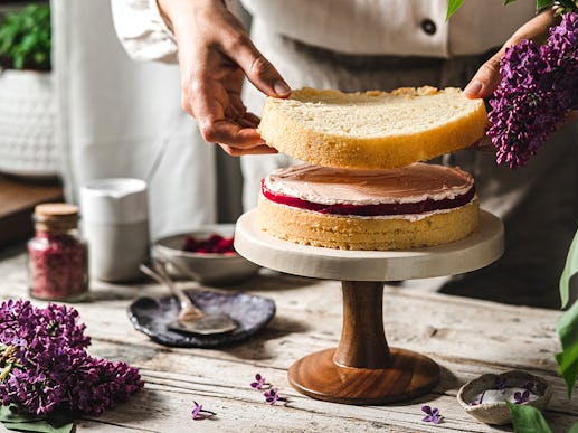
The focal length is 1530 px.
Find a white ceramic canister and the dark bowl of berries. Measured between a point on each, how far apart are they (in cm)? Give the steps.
White ceramic canister: pixel (115, 227), depth ≈ 180.7 cm
Dark bowl of berries: pixel (205, 255), depth ≈ 176.4 cm
Offset across the image ≈ 11.4 cm
Depth offset = 180.7 − 176.4 = 4.3 cm
Distance = √(offset across the image² + depth offset²) = √(11.4² + 4.3²) = 12.2 cm
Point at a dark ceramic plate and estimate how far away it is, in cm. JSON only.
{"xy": [208, 302], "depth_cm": 169.3}
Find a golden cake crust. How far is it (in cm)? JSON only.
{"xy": [372, 141], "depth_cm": 137.5}
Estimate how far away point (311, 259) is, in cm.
137.5
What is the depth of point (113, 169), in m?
2.19
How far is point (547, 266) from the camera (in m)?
1.92
